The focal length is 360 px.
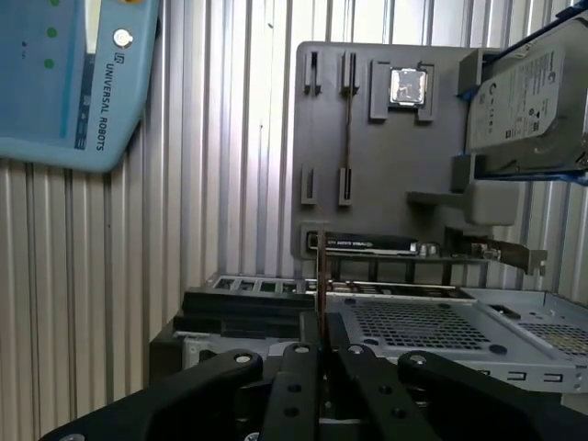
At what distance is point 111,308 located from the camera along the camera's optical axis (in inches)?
15.06

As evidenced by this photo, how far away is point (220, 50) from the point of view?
35.8 cm

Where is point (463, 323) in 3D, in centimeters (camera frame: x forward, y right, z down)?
(27.4, 12.8, 7.5)

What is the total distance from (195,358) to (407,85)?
0.300 meters

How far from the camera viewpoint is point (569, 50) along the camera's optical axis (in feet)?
0.766

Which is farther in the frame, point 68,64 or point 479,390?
point 68,64

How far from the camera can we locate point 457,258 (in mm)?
300

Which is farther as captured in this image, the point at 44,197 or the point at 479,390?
the point at 44,197

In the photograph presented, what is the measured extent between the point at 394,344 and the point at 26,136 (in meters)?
0.367

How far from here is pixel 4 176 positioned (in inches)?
14.49

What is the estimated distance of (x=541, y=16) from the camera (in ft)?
1.179

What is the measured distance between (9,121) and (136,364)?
269mm

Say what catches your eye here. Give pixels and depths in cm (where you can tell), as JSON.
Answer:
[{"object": "grey fixture plate", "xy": [367, 156], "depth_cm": 36.2}, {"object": "dark expansion card", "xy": [367, 244], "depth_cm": 30.0}, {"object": "ram", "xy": [321, 277]}, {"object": "pale blue handheld controller", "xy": [64, 83], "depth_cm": 33.2}, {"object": "small square processor chip", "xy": [409, 87], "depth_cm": 34.5}, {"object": "slatted worktop", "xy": [221, 184], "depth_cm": 37.1}]

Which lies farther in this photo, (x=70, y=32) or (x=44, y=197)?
(x=44, y=197)

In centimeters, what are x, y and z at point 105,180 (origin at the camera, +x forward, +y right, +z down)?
(37.2, -19.5, -4.6)

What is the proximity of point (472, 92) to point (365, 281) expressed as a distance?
213 mm

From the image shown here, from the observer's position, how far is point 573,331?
1.008ft

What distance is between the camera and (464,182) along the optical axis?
1.112 ft
